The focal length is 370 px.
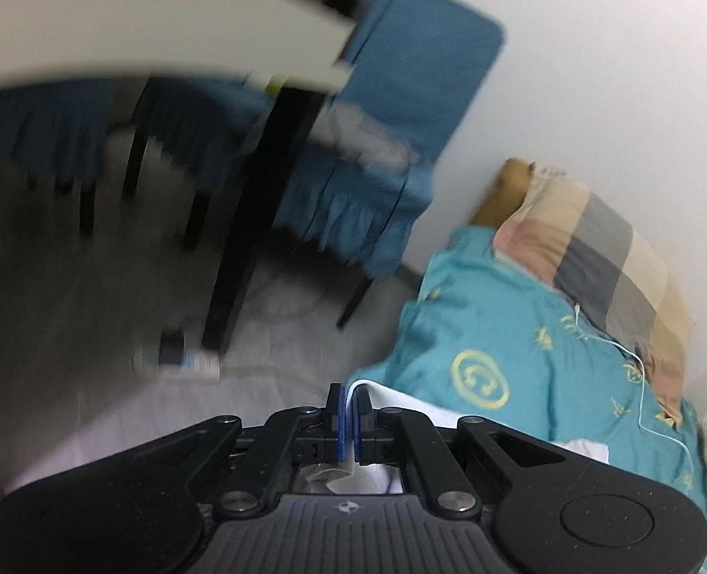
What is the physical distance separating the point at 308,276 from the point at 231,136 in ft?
1.474

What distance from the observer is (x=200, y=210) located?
896 millimetres

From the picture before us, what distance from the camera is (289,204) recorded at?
81.7 cm

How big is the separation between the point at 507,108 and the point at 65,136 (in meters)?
1.144

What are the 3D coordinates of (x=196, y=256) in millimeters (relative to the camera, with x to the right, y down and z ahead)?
(-409, -82, 911)

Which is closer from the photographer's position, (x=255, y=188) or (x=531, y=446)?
(x=531, y=446)

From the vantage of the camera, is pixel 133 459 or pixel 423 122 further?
pixel 423 122

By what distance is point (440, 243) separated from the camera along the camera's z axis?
118.1cm

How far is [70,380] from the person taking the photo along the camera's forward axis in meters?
0.519

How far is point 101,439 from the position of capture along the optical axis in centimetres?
48.0

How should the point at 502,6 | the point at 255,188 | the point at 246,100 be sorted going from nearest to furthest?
1. the point at 255,188
2. the point at 246,100
3. the point at 502,6

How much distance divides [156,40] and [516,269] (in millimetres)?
662

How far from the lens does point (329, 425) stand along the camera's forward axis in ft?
0.346

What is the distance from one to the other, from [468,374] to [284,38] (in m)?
0.396

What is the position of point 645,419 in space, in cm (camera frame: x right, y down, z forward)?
(55.1, 23.9, 50.3)

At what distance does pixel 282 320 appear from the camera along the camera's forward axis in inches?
34.63

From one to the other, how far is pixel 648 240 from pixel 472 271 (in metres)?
0.747

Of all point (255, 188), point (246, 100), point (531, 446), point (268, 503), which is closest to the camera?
point (268, 503)

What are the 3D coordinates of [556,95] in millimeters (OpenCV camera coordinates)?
(590, -565, 861)

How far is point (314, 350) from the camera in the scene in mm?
860

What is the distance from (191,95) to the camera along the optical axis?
0.734m

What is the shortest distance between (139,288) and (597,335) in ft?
3.310
